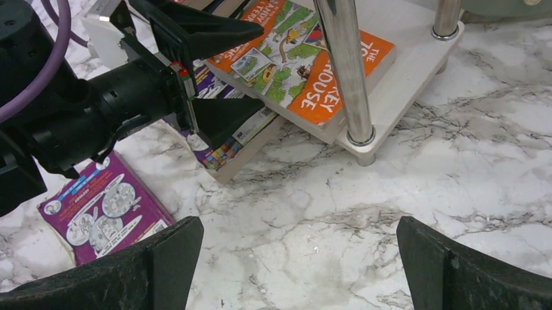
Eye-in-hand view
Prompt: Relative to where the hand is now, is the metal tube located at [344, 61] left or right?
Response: Right.

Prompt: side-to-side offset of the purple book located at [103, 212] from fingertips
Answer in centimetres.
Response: Left by 27.8 cm.

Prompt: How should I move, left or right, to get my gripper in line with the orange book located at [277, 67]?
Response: Left.

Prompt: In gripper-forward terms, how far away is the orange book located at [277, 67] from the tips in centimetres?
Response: Approximately 26.2 cm.

